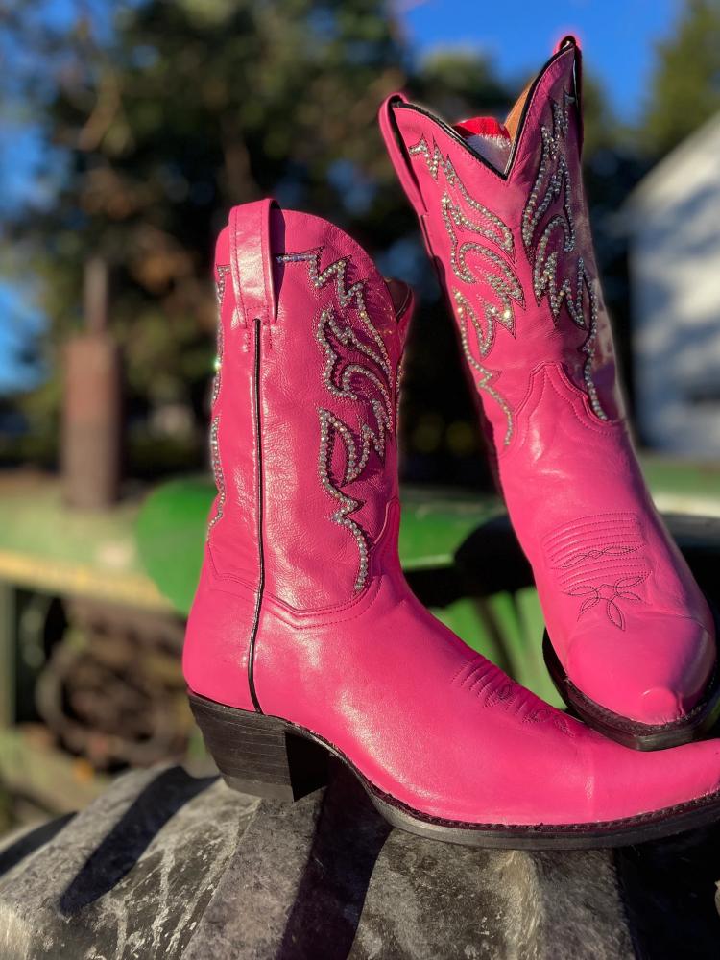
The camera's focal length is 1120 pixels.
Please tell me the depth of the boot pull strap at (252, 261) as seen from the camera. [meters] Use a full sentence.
Seen from the camera, the boot pull strap at (252, 261) lies at a depth of 0.610 metres.
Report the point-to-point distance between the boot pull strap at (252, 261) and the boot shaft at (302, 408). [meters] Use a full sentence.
Between the boot pull strap at (252, 261) and the boot shaft at (302, 408), the distance is 0.084 metres.
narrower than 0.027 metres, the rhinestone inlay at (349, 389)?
no
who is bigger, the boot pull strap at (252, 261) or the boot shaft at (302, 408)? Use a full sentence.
When the boot pull strap at (252, 261) is compared to the boot shaft at (302, 408), the one with the greater longest dimension is the boot shaft.
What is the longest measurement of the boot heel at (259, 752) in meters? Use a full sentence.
The longest side of the boot heel at (259, 752) is approximately 0.087 metres.
